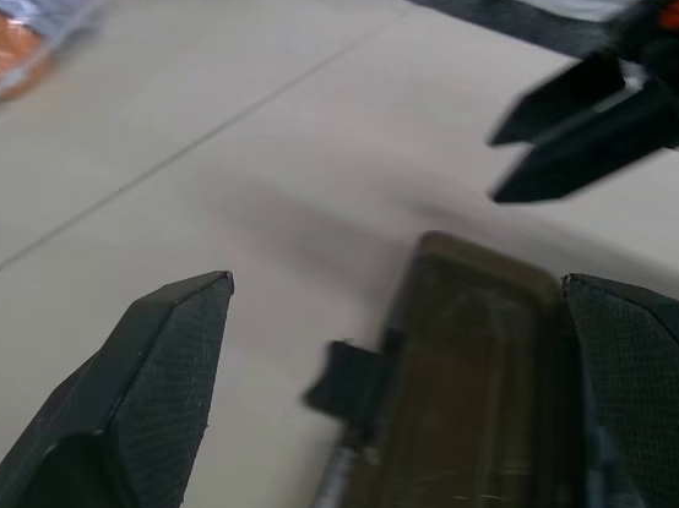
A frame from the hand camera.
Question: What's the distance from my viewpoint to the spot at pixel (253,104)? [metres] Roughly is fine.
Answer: It's about 0.35 m away.

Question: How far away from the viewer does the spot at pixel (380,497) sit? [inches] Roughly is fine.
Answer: Somewhere near 6 in.

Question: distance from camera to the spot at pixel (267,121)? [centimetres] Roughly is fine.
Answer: The spot at pixel (267,121) sits about 33 cm away.

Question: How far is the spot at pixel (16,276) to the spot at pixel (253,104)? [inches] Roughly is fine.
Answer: Looks like 8 in.

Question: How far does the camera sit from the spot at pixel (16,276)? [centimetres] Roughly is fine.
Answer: Estimated at 20 cm.

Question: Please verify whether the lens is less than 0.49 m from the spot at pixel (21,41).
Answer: Yes

